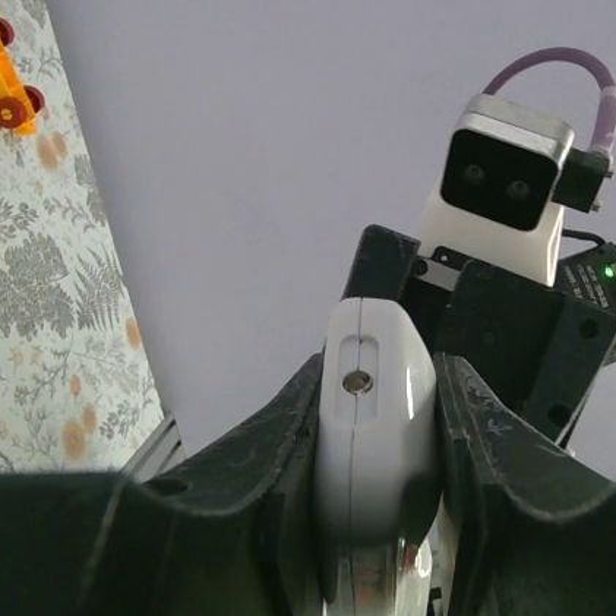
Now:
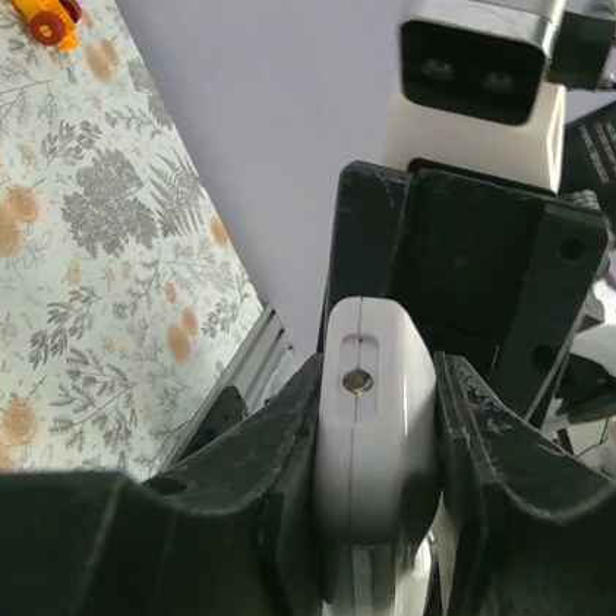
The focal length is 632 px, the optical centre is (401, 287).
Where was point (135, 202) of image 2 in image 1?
[57, 289]
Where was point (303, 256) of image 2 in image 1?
[215, 368]
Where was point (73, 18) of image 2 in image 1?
[35, 108]
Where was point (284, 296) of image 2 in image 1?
[187, 408]
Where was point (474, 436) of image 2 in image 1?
on the gripper
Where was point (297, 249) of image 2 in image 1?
[210, 360]
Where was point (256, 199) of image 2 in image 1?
[177, 305]
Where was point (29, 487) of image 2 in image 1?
on the gripper
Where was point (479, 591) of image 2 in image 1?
on the gripper
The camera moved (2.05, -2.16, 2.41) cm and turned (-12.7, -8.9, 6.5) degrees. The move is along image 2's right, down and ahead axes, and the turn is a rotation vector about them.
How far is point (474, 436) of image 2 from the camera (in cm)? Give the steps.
Match in image 1: it moves with the camera, so can't triangulate
Depth: about 9.3 cm
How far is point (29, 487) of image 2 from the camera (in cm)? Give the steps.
Match in image 1: it moves with the camera, so can't triangulate
Depth: about 3.4 cm
